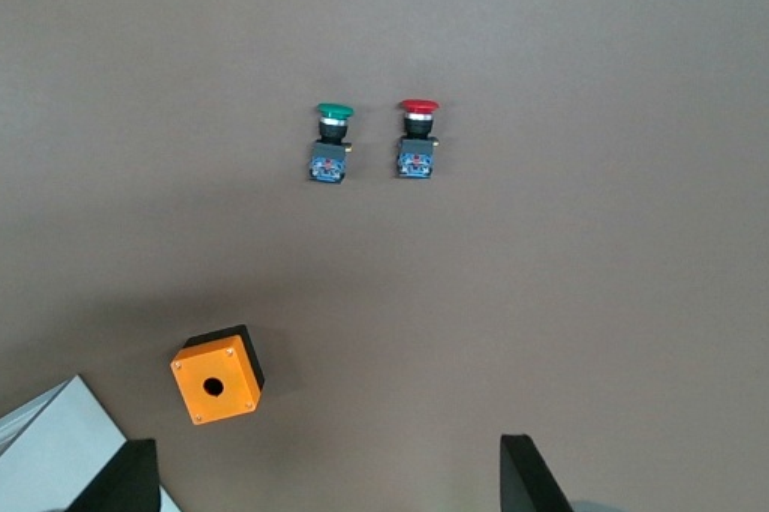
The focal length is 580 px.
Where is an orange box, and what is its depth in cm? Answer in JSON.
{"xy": [217, 368], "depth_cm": 61.8}
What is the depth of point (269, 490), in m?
0.729
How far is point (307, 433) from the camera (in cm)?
70.8
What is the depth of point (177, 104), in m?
0.613
